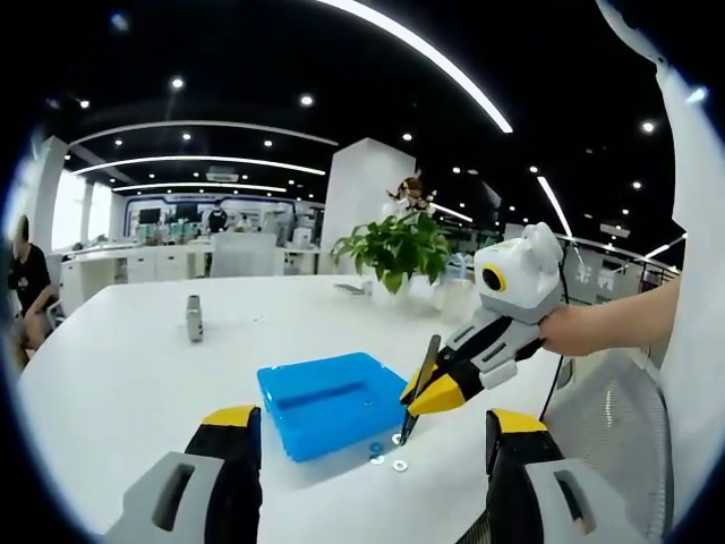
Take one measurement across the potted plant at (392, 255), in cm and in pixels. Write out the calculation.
Real span ≈ 31.8 cm
Opposite edges: (356, 266), (445, 239)
Apparent span = √((445 − 356)² + (266 − 239)²) = 93 px
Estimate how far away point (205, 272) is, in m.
2.66
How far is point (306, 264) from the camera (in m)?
3.71
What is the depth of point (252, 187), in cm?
431.3
